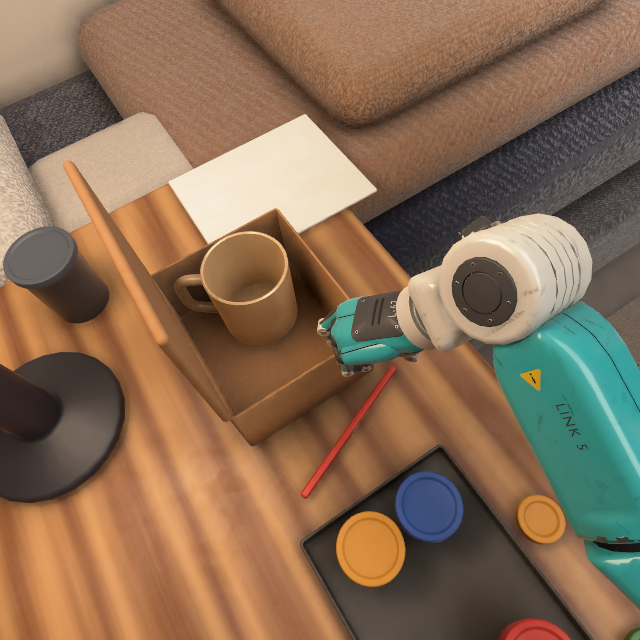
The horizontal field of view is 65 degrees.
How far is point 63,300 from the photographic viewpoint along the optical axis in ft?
1.775

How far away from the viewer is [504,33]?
74.5 cm

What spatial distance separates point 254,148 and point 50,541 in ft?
1.719

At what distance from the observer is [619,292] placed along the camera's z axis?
1.381 metres

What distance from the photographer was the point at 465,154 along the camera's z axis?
2.542ft

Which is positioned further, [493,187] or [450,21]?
[493,187]

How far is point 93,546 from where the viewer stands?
46.8cm

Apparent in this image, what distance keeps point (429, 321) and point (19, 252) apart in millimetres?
452

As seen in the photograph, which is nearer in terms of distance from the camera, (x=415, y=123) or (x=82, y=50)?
(x=415, y=123)

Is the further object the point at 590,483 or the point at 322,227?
the point at 322,227

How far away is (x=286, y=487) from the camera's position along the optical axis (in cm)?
47.9

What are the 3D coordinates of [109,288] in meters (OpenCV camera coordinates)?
(-0.255, -0.038, 0.607)

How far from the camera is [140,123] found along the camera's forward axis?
31.16 inches

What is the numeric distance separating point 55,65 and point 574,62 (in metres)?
0.970

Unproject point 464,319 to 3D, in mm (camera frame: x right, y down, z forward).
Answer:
(75, 0, 261)

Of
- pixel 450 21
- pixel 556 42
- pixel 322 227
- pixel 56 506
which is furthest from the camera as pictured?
pixel 556 42

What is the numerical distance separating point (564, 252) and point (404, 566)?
1.039ft

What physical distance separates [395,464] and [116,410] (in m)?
0.287

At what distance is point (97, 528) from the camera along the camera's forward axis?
18.70 inches

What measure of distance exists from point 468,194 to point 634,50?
0.363 metres

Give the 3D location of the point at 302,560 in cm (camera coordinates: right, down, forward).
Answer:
(-1.6, 21.5, 44.7)

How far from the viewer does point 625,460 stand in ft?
0.738

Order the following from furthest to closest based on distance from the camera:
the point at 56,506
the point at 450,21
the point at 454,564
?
the point at 450,21
the point at 56,506
the point at 454,564
